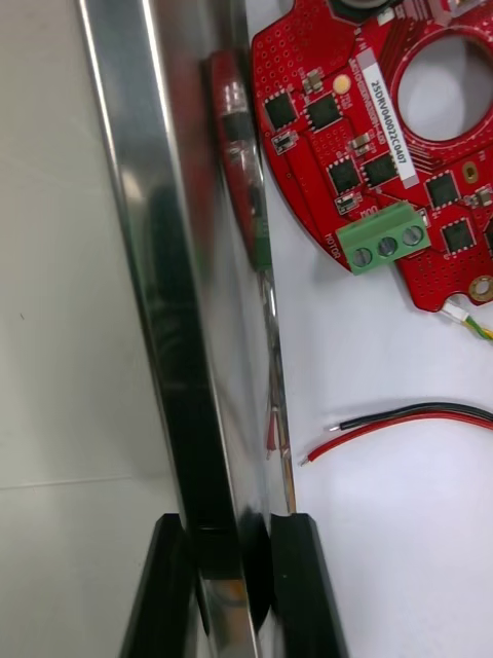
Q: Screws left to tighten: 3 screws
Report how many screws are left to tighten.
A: 3 screws
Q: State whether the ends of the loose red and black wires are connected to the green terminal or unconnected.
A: unconnected
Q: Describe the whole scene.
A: A long, shiny metal bar runs down the picture, with the dark fingers of a gripper at the bottom edge. To its right, a red circuit board with a green screw terminal lies on a white surface, with red and black wires below it. A plain pale surface fills the left side.
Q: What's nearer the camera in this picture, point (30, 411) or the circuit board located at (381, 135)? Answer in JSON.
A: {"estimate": "circuit board located at (381, 135)"}
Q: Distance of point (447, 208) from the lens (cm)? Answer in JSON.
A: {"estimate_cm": 8.6}
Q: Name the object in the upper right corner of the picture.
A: a red circuit board
